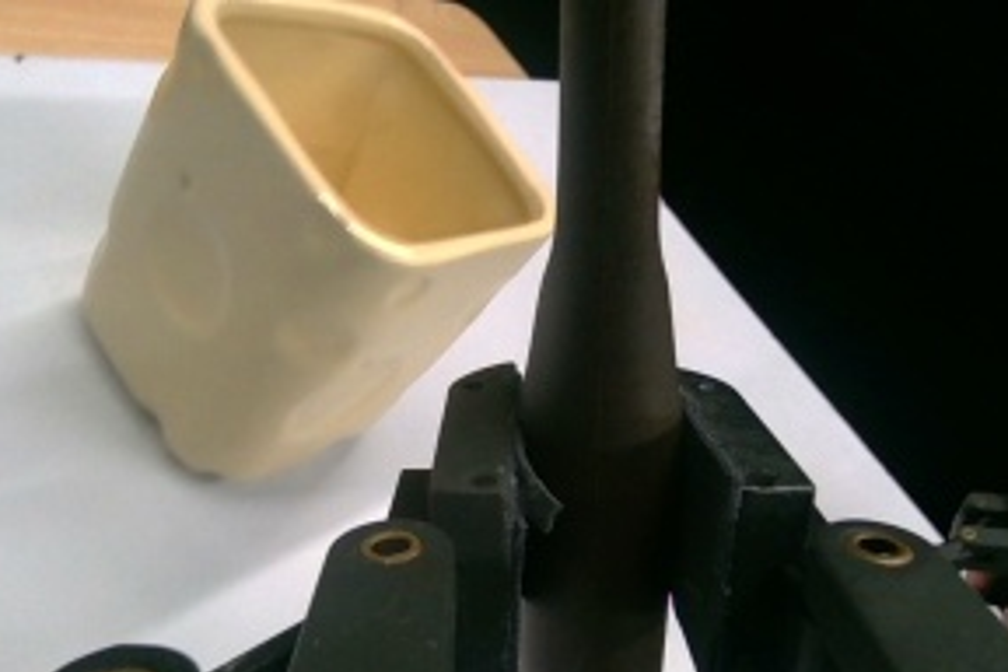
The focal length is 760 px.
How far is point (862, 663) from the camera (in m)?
0.063
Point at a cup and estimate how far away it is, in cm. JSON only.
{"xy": [292, 246], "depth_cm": 16.2}
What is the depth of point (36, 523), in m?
0.193
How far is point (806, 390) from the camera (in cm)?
53.3
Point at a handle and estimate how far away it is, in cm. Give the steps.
Location: (603, 404)
Edges: (523, 420), (680, 420)
Size in pixels = 680 - 523 = 157 px
Actual size ≈ 1.9 cm
Distance from the camera = focal length · actual size / size in pixels = 760 · 1.9 / 157 = 9.2 cm
